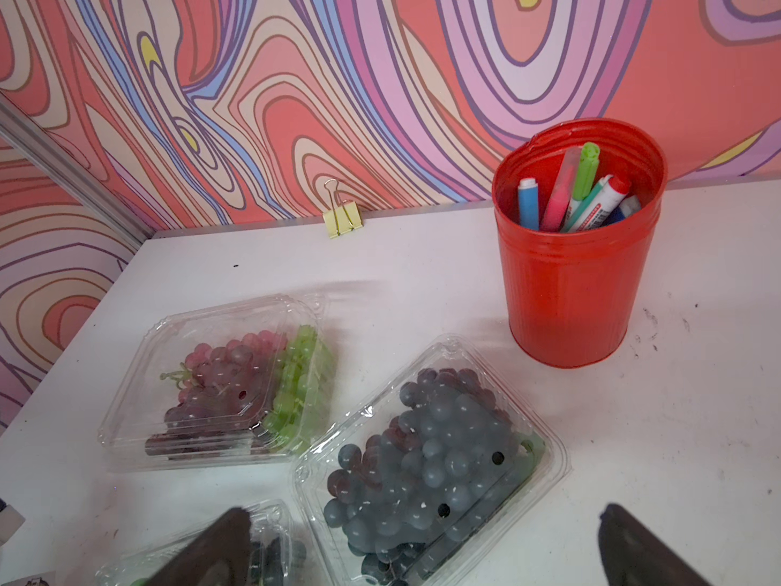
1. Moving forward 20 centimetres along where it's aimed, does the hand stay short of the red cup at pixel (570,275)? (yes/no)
No.
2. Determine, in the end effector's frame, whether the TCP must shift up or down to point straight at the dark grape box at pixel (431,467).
Down.
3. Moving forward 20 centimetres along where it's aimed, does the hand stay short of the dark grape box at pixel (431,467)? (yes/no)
No.
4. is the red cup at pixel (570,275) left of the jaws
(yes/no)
No.
